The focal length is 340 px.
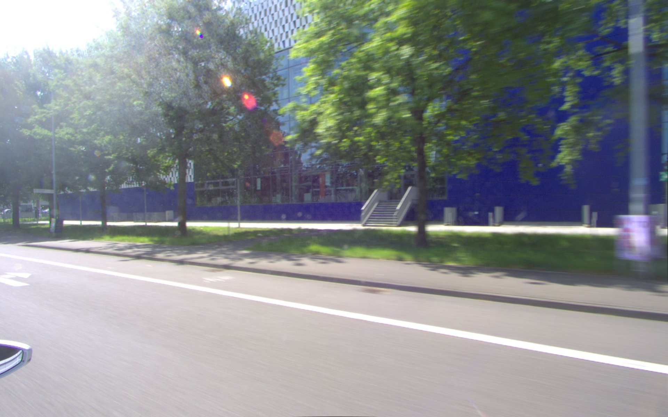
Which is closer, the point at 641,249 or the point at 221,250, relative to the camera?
the point at 641,249

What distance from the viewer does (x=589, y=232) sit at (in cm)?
1703

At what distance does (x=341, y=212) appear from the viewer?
31.7 meters

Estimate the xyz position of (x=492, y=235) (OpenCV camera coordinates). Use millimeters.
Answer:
(7760, 957, 16823)

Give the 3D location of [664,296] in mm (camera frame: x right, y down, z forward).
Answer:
(5594, 1338, 5791)

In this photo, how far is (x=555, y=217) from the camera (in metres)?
22.7

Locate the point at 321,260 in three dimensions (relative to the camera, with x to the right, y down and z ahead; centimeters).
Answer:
(-37, 131, 1020)

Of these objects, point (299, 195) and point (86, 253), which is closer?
point (86, 253)

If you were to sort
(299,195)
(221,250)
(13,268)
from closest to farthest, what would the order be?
(13,268)
(221,250)
(299,195)

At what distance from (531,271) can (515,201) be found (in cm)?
1810

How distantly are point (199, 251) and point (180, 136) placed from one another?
1145 centimetres

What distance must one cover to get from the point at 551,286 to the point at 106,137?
27.0 metres

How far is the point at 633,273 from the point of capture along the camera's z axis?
283 inches

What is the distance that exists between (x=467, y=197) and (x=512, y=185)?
3.14 metres

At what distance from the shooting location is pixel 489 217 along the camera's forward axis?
81.7ft

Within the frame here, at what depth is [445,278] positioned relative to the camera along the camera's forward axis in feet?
24.5

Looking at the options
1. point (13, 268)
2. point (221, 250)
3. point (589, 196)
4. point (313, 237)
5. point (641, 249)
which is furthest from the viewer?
point (589, 196)

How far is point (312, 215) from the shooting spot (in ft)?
110

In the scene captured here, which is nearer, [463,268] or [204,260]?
[463,268]

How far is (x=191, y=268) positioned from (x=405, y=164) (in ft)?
41.8

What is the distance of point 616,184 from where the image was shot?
21000 mm

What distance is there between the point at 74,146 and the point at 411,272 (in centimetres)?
2650

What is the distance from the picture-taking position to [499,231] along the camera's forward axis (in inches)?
758
